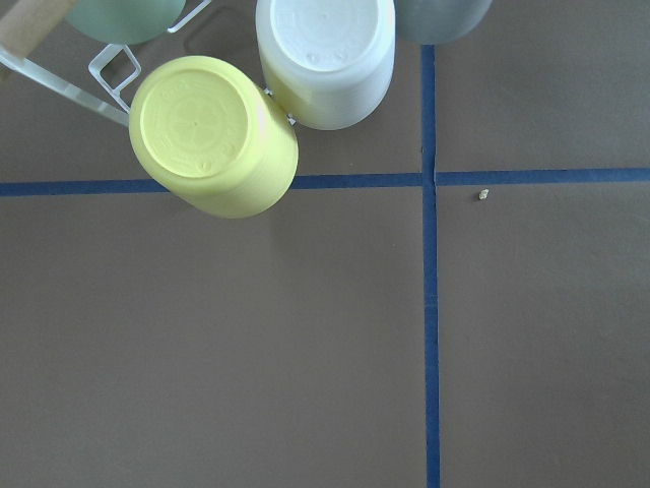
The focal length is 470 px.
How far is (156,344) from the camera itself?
0.353 m

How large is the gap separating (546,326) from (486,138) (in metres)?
0.145

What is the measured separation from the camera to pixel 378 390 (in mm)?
352

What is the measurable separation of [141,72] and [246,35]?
0.081 m

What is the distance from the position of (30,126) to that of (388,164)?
26.6 cm

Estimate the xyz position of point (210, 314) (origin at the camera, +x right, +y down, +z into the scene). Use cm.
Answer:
(-8.5, 5.1, 35.2)

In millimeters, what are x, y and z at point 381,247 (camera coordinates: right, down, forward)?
(41, 1, 348)

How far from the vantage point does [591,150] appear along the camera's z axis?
0.343 m

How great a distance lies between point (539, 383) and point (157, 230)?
305mm

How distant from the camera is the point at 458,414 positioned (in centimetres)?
35.2

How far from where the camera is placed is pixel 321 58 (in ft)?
0.635

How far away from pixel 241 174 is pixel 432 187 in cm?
18.9

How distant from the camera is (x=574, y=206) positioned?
1.130ft

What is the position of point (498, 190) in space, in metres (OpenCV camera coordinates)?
(0.126, -0.041, 0.345)

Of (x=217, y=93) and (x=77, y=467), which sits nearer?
(x=217, y=93)

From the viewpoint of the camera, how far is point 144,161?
19.3 cm

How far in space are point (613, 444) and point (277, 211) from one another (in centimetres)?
30.4

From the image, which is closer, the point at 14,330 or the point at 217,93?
the point at 217,93

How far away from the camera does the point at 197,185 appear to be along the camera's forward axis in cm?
19.5

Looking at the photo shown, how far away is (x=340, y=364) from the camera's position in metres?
0.352

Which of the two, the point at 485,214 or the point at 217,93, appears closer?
the point at 217,93
